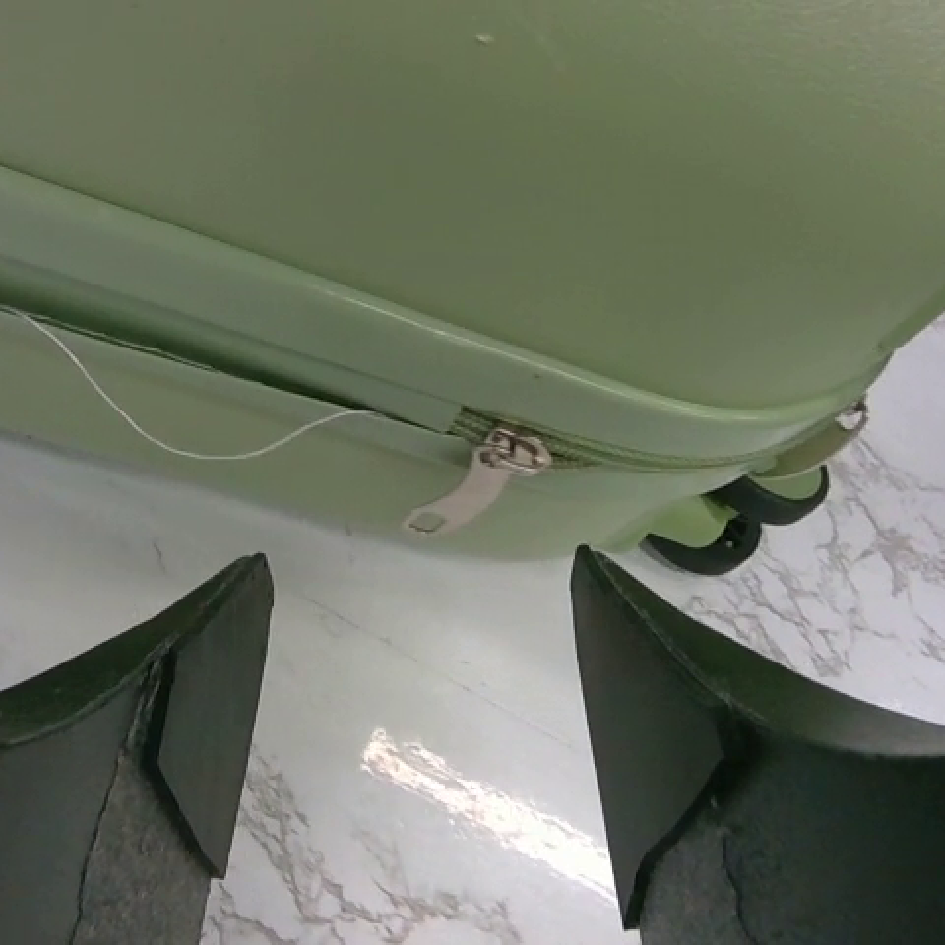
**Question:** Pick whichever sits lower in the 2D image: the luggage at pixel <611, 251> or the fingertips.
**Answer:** In the 2D image, the fingertips appear lower than the luggage at pixel <611, 251>.

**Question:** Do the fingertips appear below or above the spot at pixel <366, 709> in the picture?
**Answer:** The fingertips appear above the spot at pixel <366, 709> in the picture.

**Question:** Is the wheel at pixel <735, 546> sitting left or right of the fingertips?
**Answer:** right

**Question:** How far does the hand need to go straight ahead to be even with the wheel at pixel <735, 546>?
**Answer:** Roughly 8.5 centimetres ahead of the tips.

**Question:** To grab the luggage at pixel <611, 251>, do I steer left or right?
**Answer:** That's right.

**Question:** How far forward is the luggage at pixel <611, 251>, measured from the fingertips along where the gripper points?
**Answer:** The luggage at pixel <611, 251>: 3.7 centimetres.

